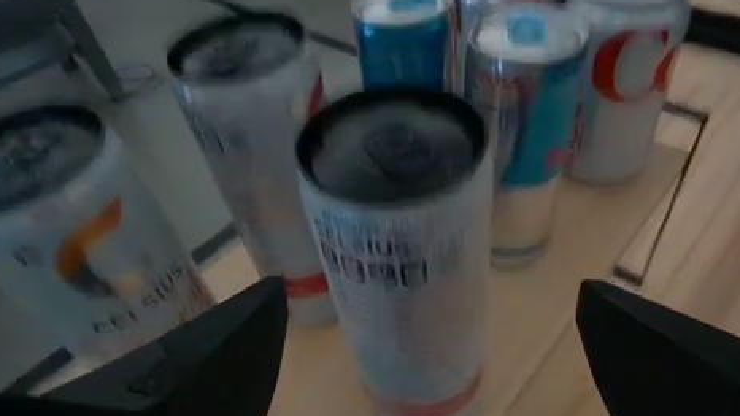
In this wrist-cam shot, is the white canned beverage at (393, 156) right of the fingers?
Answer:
No
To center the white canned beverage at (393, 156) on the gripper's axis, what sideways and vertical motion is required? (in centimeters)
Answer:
Left: 1.2 centimeters and up: 2.3 centimeters
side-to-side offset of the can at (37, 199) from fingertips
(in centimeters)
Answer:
Left: 11.3 centimeters
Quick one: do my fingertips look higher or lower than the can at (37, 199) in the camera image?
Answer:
Lower
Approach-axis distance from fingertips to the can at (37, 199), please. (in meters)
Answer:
0.041 meters
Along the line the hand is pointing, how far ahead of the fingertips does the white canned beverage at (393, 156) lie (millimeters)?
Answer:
42 millimeters
